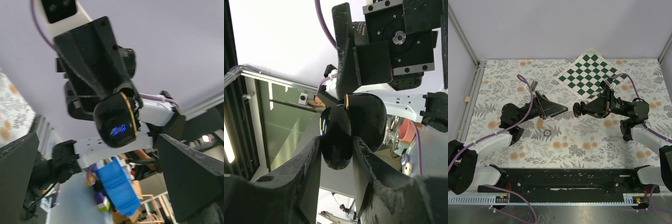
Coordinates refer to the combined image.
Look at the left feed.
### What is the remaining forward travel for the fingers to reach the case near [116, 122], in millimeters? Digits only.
20

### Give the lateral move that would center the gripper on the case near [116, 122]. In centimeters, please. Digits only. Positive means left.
-1.6

